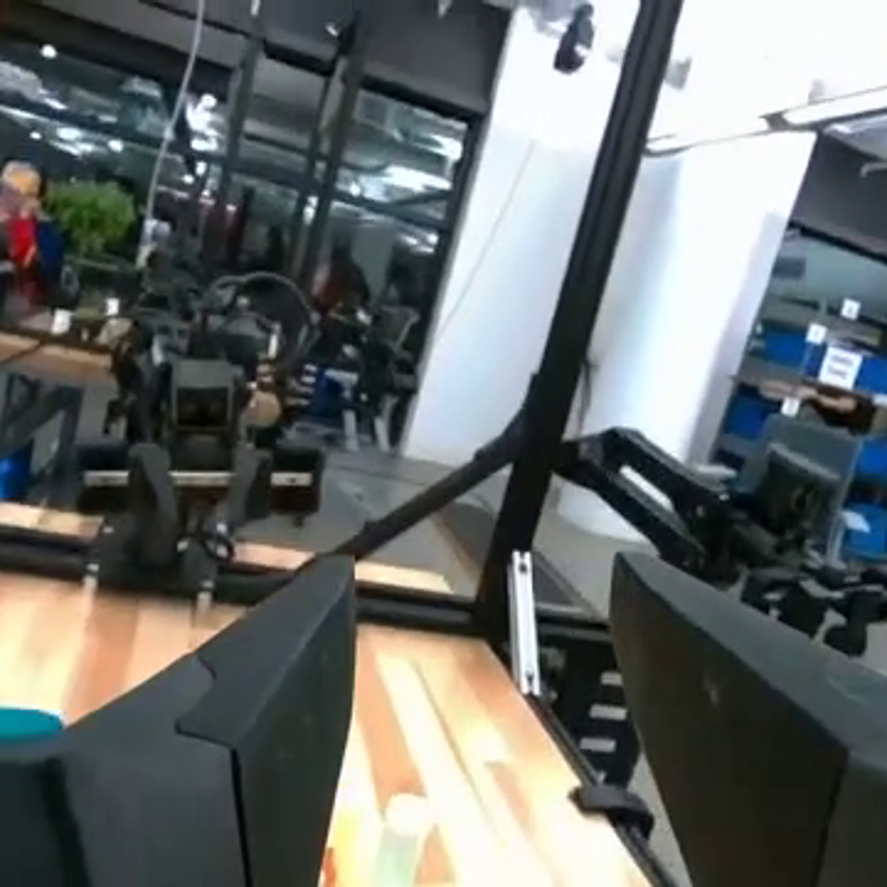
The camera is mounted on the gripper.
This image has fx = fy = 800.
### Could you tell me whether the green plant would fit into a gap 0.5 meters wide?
yes

